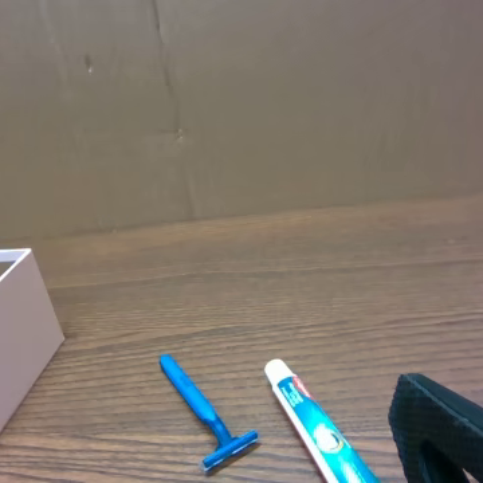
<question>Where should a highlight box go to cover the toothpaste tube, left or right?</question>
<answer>right</answer>
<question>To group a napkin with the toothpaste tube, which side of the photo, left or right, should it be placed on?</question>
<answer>right</answer>
